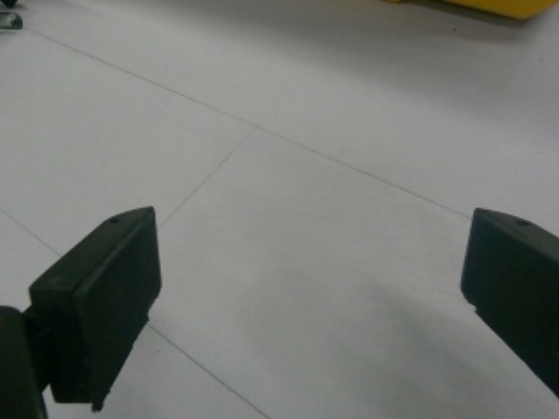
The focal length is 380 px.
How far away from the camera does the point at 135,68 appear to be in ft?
0.67

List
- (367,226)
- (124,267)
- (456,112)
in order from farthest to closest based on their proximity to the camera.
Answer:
(456,112), (367,226), (124,267)

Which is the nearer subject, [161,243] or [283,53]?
[161,243]

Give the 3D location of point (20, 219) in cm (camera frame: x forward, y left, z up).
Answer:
(15.2, 10.5, -0.4)

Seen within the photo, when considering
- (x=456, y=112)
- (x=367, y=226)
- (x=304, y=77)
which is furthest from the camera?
(x=304, y=77)

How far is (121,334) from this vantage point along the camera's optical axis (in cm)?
7.5

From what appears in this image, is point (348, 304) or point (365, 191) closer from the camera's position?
point (348, 304)

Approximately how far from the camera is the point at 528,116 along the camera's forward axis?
0.548ft

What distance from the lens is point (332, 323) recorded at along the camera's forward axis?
0.12 metres

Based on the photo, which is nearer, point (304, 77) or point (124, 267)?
point (124, 267)

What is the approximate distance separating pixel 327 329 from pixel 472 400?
0.146 ft

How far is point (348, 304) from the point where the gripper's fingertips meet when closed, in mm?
31

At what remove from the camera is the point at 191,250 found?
0.14 m

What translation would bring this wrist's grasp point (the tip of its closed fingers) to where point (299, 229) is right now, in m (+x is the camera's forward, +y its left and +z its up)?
(0.029, 0.000, -0.001)

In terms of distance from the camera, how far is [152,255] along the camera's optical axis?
3.55 inches

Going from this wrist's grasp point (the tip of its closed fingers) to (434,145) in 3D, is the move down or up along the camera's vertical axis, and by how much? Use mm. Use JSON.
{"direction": "up", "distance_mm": 33}

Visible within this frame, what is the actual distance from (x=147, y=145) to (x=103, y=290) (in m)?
0.12

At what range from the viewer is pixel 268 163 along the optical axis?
0.16 meters

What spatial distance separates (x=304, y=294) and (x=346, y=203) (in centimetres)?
4.0

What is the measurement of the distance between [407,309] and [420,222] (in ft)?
0.11

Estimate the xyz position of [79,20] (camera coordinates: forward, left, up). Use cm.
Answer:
(23.8, 12.7, 12.1)

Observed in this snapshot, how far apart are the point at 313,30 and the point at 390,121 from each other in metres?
0.08

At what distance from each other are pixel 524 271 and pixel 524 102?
0.13 metres

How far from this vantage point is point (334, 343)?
118 millimetres

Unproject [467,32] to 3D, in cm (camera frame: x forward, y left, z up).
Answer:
(20.4, -10.1, 9.6)

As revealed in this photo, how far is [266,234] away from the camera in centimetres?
14.1

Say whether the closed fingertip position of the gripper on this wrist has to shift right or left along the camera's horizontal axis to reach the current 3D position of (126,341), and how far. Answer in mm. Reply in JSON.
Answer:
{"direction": "left", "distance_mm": 39}
